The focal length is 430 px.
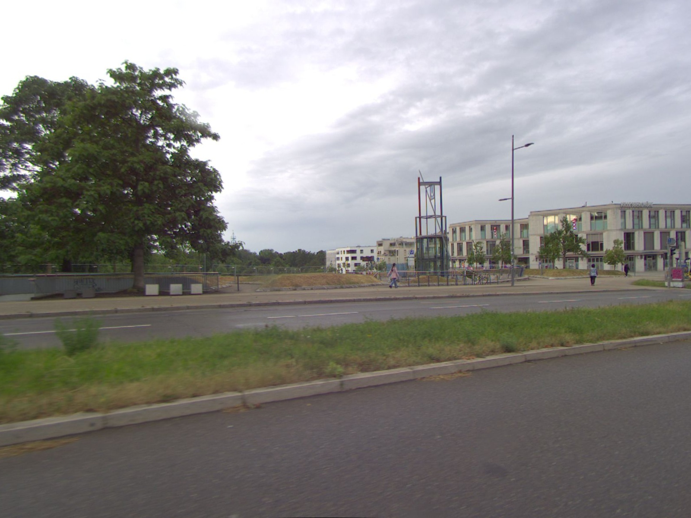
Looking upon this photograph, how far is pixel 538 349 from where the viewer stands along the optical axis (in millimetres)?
6880

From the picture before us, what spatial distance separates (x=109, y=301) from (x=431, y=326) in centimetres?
1044

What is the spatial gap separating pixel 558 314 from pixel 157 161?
17.4 m

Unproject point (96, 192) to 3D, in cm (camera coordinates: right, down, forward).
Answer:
(-1037, -266, 1734)

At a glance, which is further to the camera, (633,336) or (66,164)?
(66,164)

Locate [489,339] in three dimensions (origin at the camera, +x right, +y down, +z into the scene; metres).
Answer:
(2.36, 1.28, 7.09)

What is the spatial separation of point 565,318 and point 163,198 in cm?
1805

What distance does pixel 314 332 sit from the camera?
726cm

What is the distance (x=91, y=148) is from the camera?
58.4ft

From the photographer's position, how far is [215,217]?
19923 millimetres

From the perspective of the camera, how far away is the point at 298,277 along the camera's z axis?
27.7 meters

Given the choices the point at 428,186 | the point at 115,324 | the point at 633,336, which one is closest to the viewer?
the point at 633,336

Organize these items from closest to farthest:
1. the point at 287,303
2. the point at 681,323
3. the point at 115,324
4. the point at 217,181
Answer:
the point at 115,324 → the point at 681,323 → the point at 287,303 → the point at 217,181

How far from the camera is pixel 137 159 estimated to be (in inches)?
710

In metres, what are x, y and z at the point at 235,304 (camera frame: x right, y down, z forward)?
(-3.69, 1.47, 14.03)

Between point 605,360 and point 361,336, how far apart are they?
3.74m

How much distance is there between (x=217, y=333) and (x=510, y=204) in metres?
27.8

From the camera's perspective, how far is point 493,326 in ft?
27.7

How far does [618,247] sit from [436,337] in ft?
258

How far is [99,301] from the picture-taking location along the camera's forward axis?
13005mm

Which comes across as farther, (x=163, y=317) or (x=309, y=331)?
(x=163, y=317)

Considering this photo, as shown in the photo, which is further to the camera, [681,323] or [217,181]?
[217,181]

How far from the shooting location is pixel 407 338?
7.08 metres
